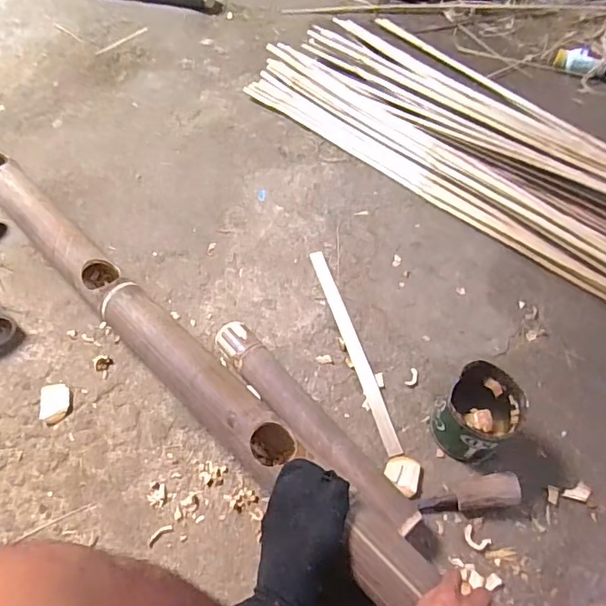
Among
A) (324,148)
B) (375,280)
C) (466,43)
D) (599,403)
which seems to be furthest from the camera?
(466,43)

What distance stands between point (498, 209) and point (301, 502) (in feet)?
2.19

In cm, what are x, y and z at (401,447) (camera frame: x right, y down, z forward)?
(14.2, 21.0, 71.2)

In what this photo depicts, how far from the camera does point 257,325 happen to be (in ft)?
2.74

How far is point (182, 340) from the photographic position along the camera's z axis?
0.71 m

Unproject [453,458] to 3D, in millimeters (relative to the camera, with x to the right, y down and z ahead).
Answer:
(213, 221, 698)

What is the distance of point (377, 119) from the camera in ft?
3.57

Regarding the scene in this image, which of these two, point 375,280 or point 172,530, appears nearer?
point 172,530

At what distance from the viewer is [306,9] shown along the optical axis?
1391 millimetres

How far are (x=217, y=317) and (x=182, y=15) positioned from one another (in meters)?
1.02

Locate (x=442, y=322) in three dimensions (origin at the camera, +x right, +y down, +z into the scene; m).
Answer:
(0.229, 0.033, 0.818)

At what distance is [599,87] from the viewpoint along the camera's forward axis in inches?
44.91

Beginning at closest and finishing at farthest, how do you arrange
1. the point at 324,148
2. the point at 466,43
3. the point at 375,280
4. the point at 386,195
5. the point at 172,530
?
the point at 172,530 < the point at 375,280 < the point at 386,195 < the point at 324,148 < the point at 466,43

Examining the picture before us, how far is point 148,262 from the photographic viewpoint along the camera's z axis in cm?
92.1

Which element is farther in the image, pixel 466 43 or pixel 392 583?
pixel 466 43

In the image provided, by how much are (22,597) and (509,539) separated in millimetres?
597

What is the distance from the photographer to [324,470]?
569mm

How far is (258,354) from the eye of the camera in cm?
73.8

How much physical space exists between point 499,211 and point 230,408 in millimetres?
628

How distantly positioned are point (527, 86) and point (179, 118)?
0.80m

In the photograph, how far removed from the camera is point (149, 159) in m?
1.08

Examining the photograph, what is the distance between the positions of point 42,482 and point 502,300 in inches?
30.43

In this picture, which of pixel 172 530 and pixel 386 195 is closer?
pixel 172 530
